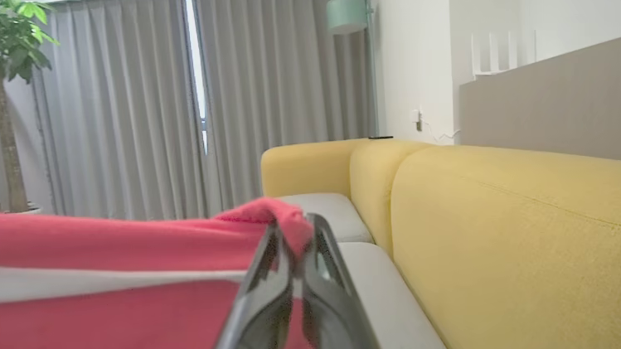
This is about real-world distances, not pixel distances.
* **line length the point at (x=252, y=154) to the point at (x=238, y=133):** 0.22 metres
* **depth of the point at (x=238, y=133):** 3.51 metres
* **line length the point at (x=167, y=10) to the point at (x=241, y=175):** 1.50 metres
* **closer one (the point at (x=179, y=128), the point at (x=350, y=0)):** the point at (x=350, y=0)
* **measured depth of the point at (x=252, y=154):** 3.53 metres
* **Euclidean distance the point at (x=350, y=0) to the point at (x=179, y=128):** 1.73 metres
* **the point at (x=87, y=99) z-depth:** 3.46 metres
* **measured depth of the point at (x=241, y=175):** 3.54 metres
